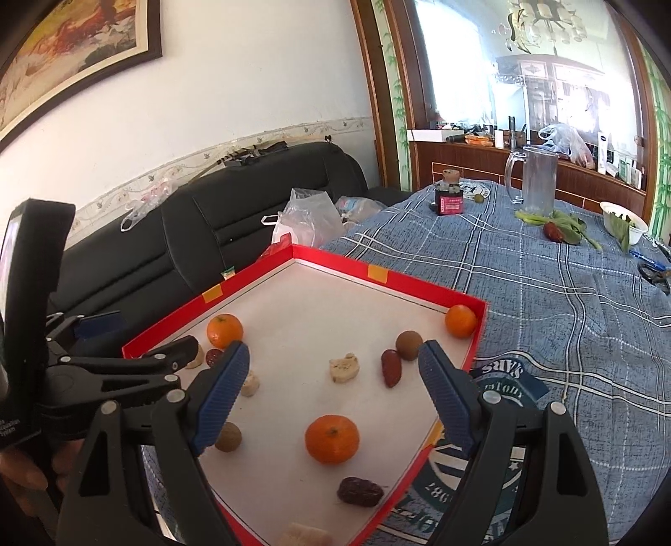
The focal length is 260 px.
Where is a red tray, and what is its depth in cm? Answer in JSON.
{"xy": [423, 286], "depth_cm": 24.8}
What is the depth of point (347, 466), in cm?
13.0
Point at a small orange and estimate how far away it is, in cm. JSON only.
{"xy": [460, 321], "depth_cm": 20.2}
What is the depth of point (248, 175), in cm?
100.9
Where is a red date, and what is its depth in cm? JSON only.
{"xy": [360, 492], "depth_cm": 10.5}
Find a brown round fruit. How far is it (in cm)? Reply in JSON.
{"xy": [409, 345], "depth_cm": 19.3}
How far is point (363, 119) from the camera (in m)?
1.48
